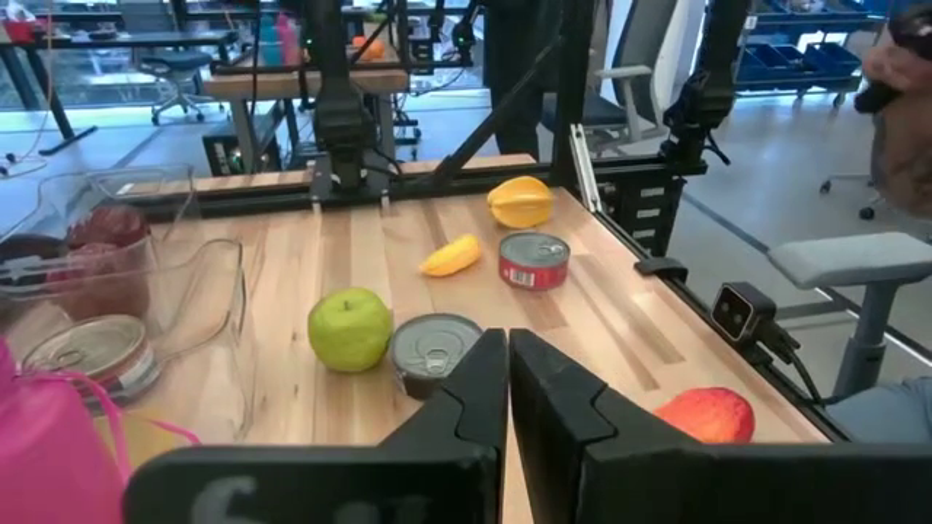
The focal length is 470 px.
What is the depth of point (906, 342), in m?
1.668
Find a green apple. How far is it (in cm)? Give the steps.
Position in the image: (351, 315)
Opposite edges: (309, 330), (392, 330)
Size in the image = 392 - 309 = 83 px
Actual size ≈ 7.1 cm
Distance = focal length × actual size / size in the image = 470 × 7.1 / 83 = 40.2 cm
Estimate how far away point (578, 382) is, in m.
0.077
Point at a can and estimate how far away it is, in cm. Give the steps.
Position in the image: (532, 252)
Opposite edges: (499, 255), (567, 266)
Size in the image = √((567 - 499)² + (266 - 255)²) = 69 px
Actual size ≈ 7.8 cm
Distance = focal length × actual size / size in the image = 470 × 7.8 / 69 = 53.1 cm
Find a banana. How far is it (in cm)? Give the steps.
Position in the image: (455, 256)
Opposite edges: (425, 273), (478, 243)
Size in the image = √((478 - 425)² + (273 - 243)²) = 61 px
Actual size ≈ 7.7 cm
Distance = focal length × actual size / size in the image = 470 × 7.7 / 61 = 59.3 cm
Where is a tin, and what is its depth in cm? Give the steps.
Position in the image: (102, 350)
Opposite edges: (57, 334), (159, 372)
Size in the image = √((159 - 57)² + (372 - 334)²) = 109 px
Actual size ≈ 9.1 cm
Distance = focal length × actual size / size in the image = 470 × 9.1 / 109 = 39.2 cm
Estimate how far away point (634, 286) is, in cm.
55.3
